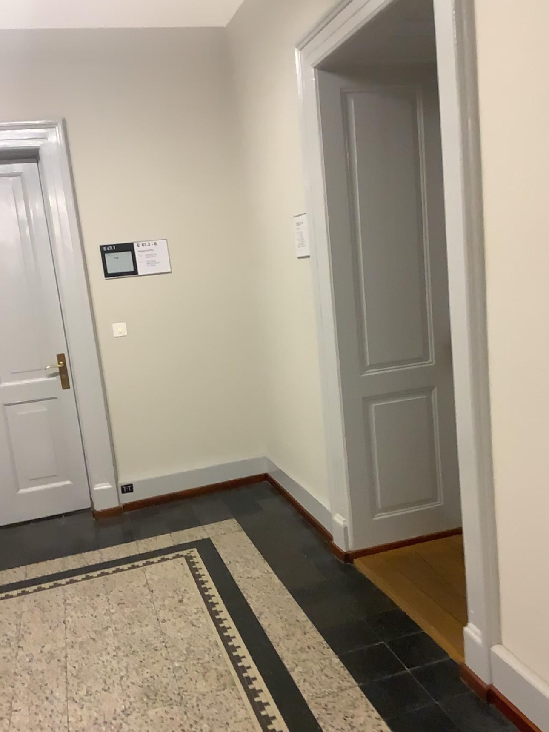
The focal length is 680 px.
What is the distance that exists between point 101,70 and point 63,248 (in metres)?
1.11

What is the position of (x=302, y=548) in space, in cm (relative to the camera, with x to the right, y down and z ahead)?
(15, 97, 360)

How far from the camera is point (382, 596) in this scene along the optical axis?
9.75 feet

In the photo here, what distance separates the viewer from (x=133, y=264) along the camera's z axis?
14.3 ft

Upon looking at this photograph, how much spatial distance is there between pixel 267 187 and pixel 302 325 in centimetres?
91

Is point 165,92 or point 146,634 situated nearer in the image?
point 146,634

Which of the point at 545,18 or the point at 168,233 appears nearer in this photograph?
the point at 545,18

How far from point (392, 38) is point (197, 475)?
9.84 ft

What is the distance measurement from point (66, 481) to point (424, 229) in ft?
9.35

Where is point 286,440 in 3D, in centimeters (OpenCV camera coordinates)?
(8, 46, 421)

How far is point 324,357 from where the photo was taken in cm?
327

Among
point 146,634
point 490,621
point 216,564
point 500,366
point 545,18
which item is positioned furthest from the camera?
point 216,564

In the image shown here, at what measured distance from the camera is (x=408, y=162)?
323 centimetres

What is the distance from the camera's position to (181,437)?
460 centimetres

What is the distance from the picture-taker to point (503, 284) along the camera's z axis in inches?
76.2

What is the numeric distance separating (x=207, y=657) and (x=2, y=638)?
0.98 metres

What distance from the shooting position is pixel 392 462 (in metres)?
3.40

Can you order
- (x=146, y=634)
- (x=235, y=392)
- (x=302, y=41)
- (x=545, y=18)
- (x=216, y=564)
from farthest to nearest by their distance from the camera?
(x=235, y=392) > (x=216, y=564) > (x=302, y=41) > (x=146, y=634) > (x=545, y=18)

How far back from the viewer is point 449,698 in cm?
228

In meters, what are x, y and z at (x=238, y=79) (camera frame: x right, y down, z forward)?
(-0.22, -1.80, 4.30)

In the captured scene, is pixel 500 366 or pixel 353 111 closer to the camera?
pixel 500 366

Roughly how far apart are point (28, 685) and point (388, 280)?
2.32 m

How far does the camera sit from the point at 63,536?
417cm
